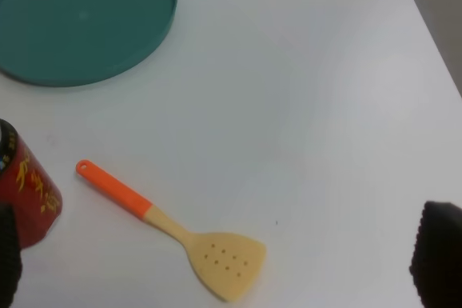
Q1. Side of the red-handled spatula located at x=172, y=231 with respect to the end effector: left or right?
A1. Left

